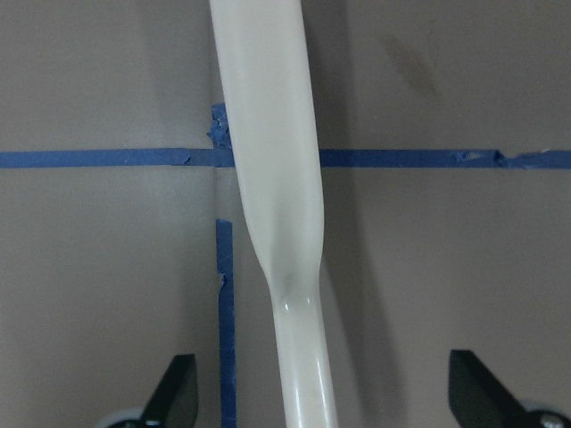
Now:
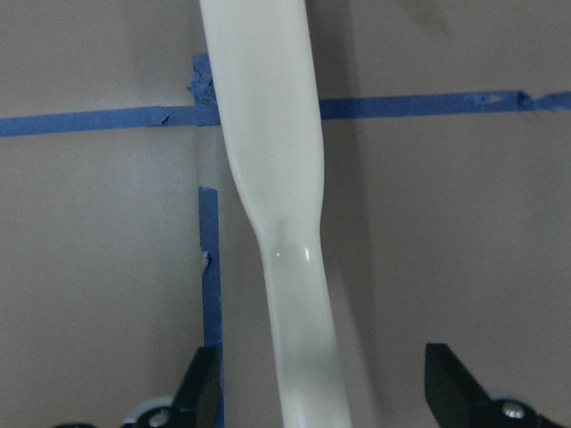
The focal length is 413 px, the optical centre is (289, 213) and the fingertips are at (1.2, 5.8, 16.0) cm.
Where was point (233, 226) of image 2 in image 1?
[245, 253]
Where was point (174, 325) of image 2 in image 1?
[193, 333]
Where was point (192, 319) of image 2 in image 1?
[209, 329]
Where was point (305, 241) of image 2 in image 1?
[307, 291]
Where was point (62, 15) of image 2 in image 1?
[94, 62]
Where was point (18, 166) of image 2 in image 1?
[57, 193]
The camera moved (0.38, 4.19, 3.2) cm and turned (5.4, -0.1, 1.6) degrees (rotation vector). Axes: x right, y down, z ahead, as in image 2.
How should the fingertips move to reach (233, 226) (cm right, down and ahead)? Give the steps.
Match in image 1: (245, 253)
Lens distortion: small
Without the rotation = (245, 253) rotated by (-5.4, 0.1, -1.6) degrees = (247, 294)
Parallax in y = 294 - 226 = 68 px
Pixels from centre = 294 - 213 = 81 px
Depth = (focal length * move down - pixels from centre * move ahead) / parallax = (413 * 4.19 - 81 * 3.2) / 68 = (1730.47 - 259.2) / 68 = 1471.27 / 68 = 21.6 cm
Right of the camera = (x - centre x) * depth / focal length = (233 - 289) * 21.6 / 413 = -2.9 cm
Down from the camera = (y - centre y) * depth / focal length = (226 - 213) * 21.6 / 413 = 0.7 cm
Offset = (right, down, depth) - fingertips = (-2.9, 0.7, 21.6) - (1.2, 5.8, 16.0) = (-4.1, -5.1, 5.6) cm
If I closed now, would that point be between the fingertips? no
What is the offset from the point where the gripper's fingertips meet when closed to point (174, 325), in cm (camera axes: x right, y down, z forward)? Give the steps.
Match in image 1: (193, 333)
Lens distortion: small
Without the rotation = (193, 333) rotated by (-5.4, 0.1, -1.6) degrees = (195, 379)
Parallax in y = 379 - 325 = 54 px
Pixels from centre = 379 - 213 = 166 px
Depth = (focal length * move down - pixels from centre * move ahead) / parallax = (413 * 4.19 - 166 * 3.2) / 54 = (1730.47 - 531.2) / 54 = 1199.27 / 54 = 22.2 cm
Right of the camera = (x - centre x) * depth / focal length = (174 - 289) * 22.2 / 413 = -6.2 cm
Down from the camera = (y - centre y) * depth / focal length = (325 - 213) * 22.2 / 413 = 6.0 cm
Offset = (right, down, depth) - fingertips = (-6.2, 6.0, 22.2) - (1.2, 5.8, 16.0) = (-7.4, 0.2, 6.2) cm
If I closed now, would that point be between the fingertips? no
